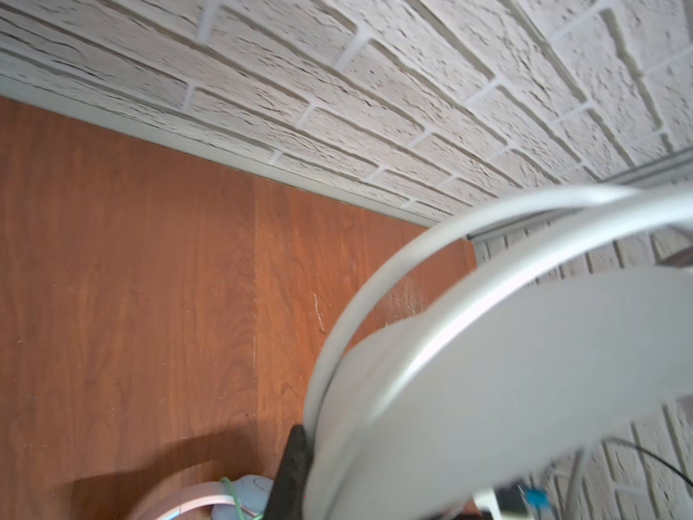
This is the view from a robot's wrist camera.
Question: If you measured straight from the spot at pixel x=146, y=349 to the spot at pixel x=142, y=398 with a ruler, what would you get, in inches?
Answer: They're about 1.7 in apart.

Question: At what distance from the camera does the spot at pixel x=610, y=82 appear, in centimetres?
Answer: It's roughly 40.9 cm from the lens.

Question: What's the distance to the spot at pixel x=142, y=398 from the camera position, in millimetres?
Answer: The camera is 268 mm from the spot at pixel x=142, y=398.

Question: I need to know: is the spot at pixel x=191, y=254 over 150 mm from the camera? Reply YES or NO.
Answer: YES

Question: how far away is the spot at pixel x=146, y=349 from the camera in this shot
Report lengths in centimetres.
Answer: Around 28.0 cm.

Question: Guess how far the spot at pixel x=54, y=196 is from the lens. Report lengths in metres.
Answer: 0.261 m or so.

